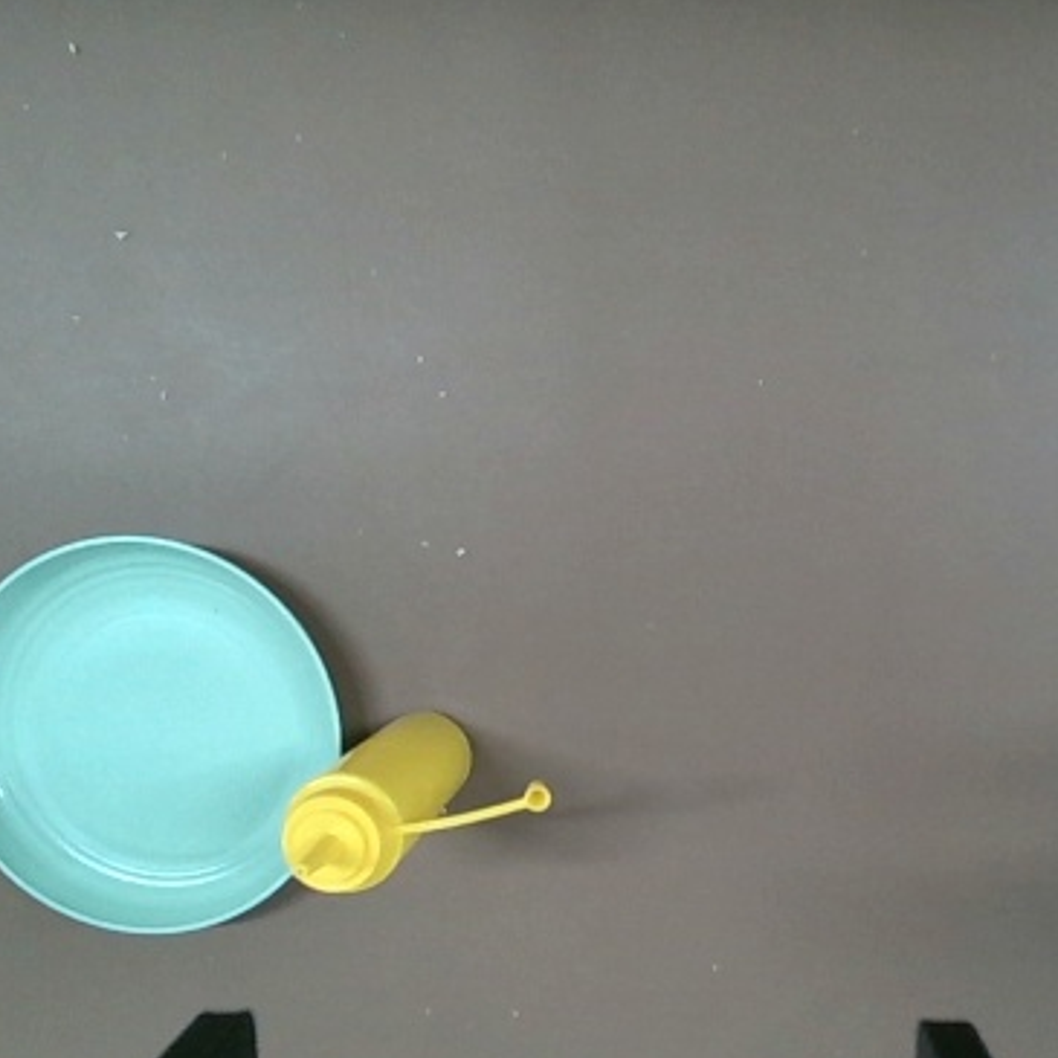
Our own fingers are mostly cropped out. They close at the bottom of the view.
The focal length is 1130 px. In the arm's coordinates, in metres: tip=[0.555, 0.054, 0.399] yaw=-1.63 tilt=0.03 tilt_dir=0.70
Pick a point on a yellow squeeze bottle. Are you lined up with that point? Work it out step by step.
Yellow squeeze bottle: pixel (363, 813)
Going straight down, the gripper lands at: (661, 684)
Gap right in the picture ~ -0.109 m
Gap up in the picture ~ -0.028 m
Picture right, in the arm's axes = (cos(yaw), sin(yaw)) = (cos(-1.63), sin(-1.63)) = (-0.059, -0.998)
Picture up, in the arm's axes = (-sin(yaw), cos(yaw)) = (0.998, -0.059)
Move = gap right * picture right + gap up * picture up = -0.109 * (-0.059, -0.998) + (-0.028) * (0.998, -0.059) = (-0.022, 0.110) m
Goal = tip + move = (0.555, 0.054) + (-0.022, 0.110) = (0.533, 0.164) m
Distance to move = sqrt((-0.022)**2 + 0.110**2) = 0.112 m
Lined up (within 0.02 m)? 0.112 >= 0.02, so no
